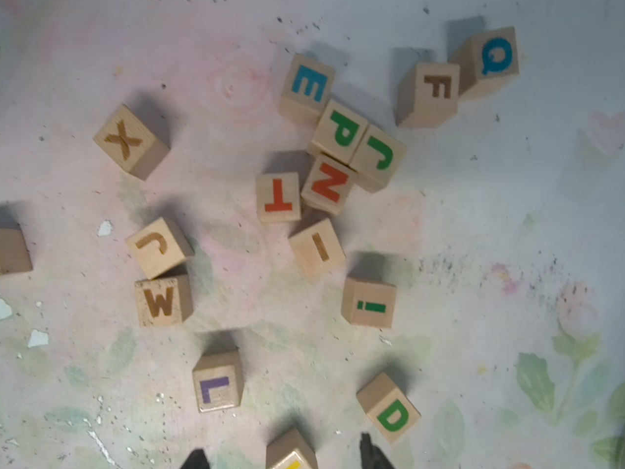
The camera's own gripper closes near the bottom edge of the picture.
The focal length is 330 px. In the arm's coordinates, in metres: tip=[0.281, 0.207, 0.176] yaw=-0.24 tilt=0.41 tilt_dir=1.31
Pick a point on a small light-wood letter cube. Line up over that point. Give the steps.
Small light-wood letter cube: at (160, 247)
Spot straight below the gripper: (275, 326)
Gap right in the picture ≈ -0.079 m
Gap up in the picture ≈ 0.057 m
Picture right, in the arm's axes = (cos(yaw), sin(yaw)) = (cos(-0.24), sin(-0.24)) = (0.971, -0.238)
Picture up, in the arm's axes = (-sin(yaw), cos(yaw)) = (0.238, 0.971)
Move = gap right × picture right + gap up × picture up = -0.079 × (0.971, -0.238) + 0.057 × (0.238, 0.971) = (-0.063, 0.074) m
New position = tip + move = (0.281, 0.207) + (-0.063, 0.074) = (0.218, 0.281) m
Distance to move = √((-0.063)² + 0.074²) = 0.097 m
Lined up to begin with (within 0.02 m)? 0.097 ≥ 0.02, so no
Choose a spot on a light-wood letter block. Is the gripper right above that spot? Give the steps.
Light-wood letter block: at (389, 410)
Spot straight below the gripper: (275, 326)
Gap right in the picture ≈ 0.082 m
Gap up in the picture ≈ -0.050 m
Picture right, in the arm's axes = (cos(yaw), sin(yaw)) = (cos(-0.24), sin(-0.24)) = (0.971, -0.238)
Picture up, in the arm's axes = (-sin(yaw), cos(yaw)) = (0.238, 0.971)
Move = gap right × picture right + gap up × picture up = 0.082 × (0.971, -0.238) + (-0.050) × (0.238, 0.971) = (0.068, -0.068) m
New position = tip + move = (0.281, 0.207) + (0.068, -0.068) = (0.349, 0.139) m
Distance to move = √(0.068² + (-0.068)²) = 0.096 m
Lined up (within 0.02 m)? 0.096 ≥ 0.02, so no
